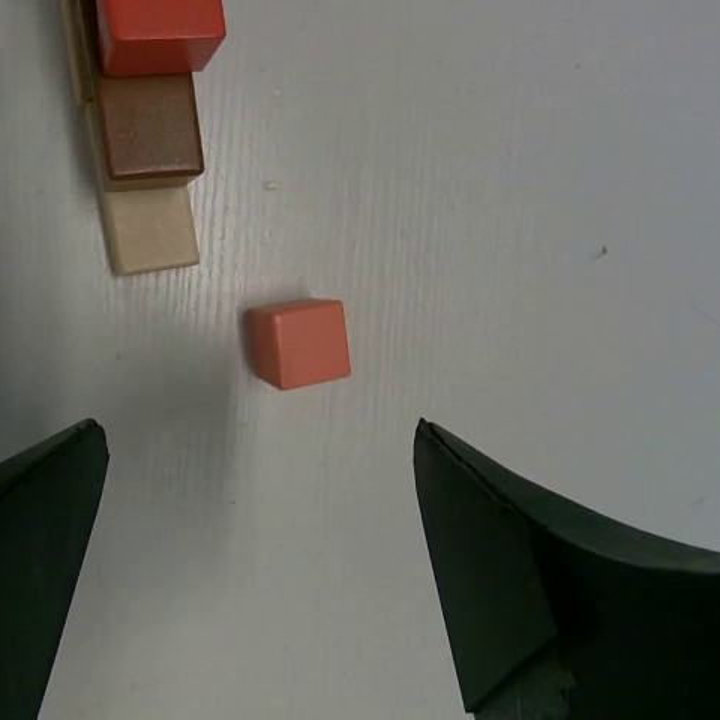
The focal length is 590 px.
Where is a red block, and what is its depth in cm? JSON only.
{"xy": [149, 36], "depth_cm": 14.3}
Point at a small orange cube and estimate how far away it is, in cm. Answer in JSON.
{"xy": [299, 345], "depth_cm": 21.7}
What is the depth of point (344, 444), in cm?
26.4
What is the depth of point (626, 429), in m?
0.32
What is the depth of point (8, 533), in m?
0.10
